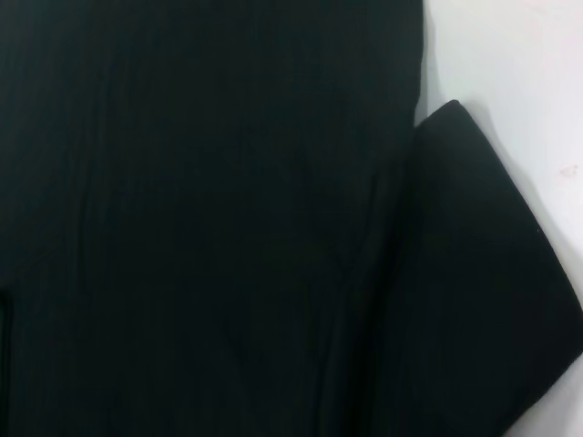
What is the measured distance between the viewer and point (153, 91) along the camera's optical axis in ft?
1.281

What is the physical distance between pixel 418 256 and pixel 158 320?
0.501 feet

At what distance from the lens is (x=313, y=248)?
0.847 ft

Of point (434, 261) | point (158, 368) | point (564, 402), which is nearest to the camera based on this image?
point (564, 402)

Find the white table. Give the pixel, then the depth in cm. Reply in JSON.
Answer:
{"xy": [510, 74], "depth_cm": 23.4}

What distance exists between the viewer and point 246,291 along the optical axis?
10.81 inches

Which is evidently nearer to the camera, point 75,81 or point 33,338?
point 33,338

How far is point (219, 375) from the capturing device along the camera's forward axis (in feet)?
0.873

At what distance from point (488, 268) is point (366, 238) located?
54 millimetres

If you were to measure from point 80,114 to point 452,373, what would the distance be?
0.358m

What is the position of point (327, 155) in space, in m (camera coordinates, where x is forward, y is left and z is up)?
(0.275, -0.015, 0.033)

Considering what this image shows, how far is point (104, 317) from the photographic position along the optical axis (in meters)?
0.334

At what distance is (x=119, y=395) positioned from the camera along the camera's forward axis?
0.302 metres

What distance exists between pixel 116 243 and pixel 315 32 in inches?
7.05

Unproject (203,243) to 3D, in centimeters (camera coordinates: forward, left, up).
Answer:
(30.5, 5.2, -1.3)

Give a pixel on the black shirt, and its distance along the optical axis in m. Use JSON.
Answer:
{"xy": [201, 219], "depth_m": 0.313}

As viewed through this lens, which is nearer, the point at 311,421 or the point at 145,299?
the point at 311,421

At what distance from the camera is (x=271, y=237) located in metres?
0.277

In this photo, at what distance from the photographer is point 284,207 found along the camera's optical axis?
27.9 cm
